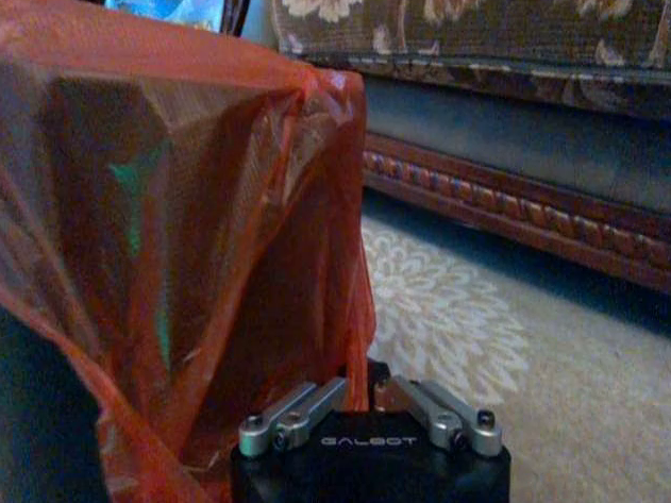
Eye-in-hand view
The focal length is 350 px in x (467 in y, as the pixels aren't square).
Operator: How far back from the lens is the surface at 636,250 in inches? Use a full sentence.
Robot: The distance from the camera to the surface at 636,250 comes out to 19.5 inches.
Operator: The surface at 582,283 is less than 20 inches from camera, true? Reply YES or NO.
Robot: NO.
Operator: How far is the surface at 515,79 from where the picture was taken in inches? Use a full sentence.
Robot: In camera coordinates, the surface at 515,79 has a depth of 19.0 inches.
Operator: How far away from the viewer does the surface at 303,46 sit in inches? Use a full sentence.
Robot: The surface at 303,46 lies at roughly 26.4 inches from the camera.
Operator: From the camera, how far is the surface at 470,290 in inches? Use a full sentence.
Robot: The surface at 470,290 sits 23.3 inches from the camera.
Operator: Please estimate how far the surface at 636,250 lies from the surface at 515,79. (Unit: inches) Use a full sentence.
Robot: The estimated distance from the surface at 515,79 to the surface at 636,250 is 10.3 inches.
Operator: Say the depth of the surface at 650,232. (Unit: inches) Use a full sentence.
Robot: From where the picture was taken, the surface at 650,232 is about 19.3 inches away.
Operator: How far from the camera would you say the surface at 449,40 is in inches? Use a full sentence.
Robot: The surface at 449,40 has a depth from the camera of 20.3 inches.
